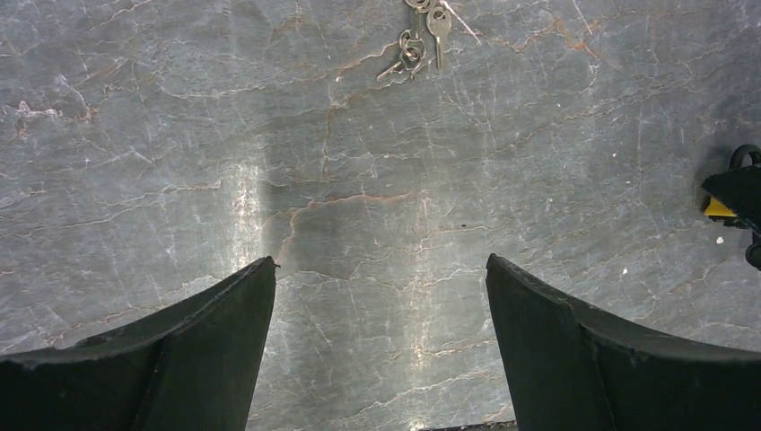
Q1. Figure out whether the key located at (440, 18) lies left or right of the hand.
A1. Right.

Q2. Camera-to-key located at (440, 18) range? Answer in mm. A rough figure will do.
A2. 259 mm.

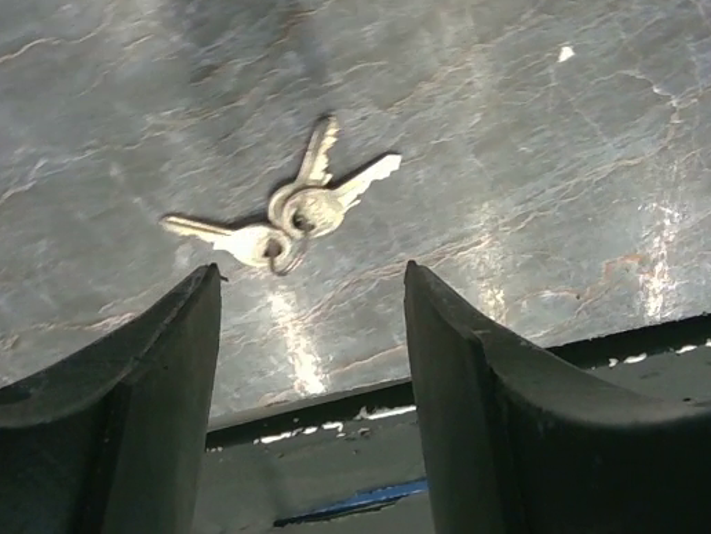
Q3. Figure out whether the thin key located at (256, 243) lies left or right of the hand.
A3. Left.

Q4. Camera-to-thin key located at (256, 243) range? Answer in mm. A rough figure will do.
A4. 190 mm.

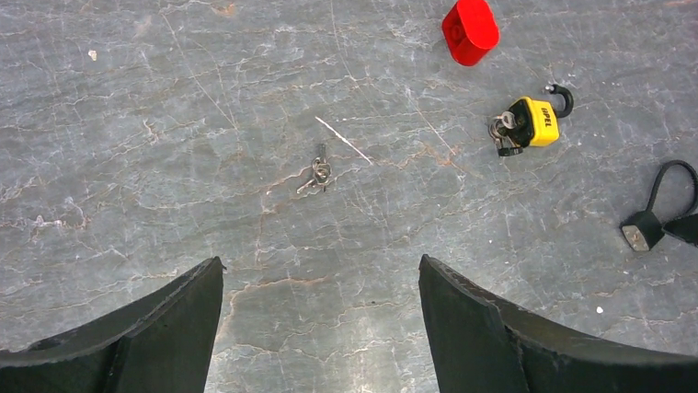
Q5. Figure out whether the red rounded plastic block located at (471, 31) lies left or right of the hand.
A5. Right.

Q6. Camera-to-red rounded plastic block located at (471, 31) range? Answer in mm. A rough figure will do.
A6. 395 mm.

